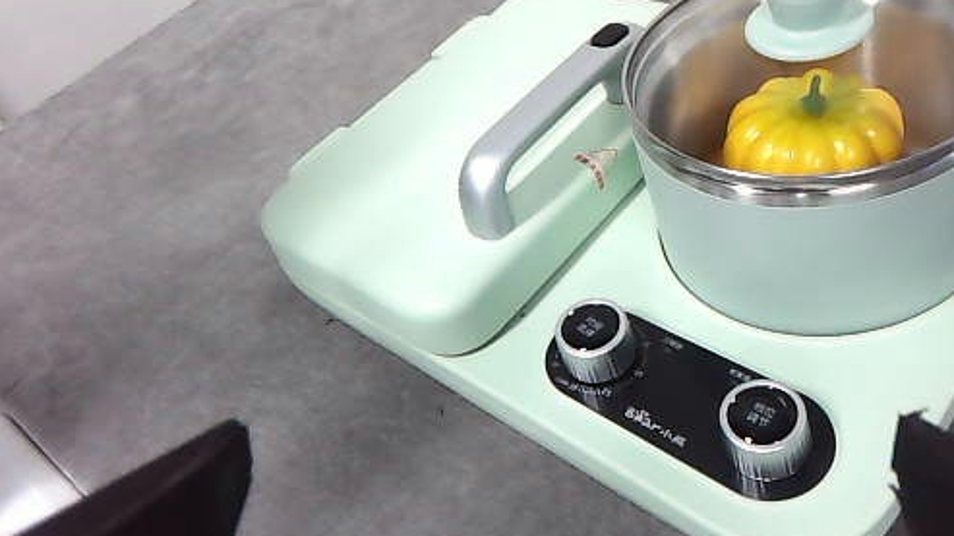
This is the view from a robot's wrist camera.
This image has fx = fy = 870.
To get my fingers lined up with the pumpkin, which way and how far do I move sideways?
I'd say 0.107 metres right.
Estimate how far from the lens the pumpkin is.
Maybe 0.389 metres.
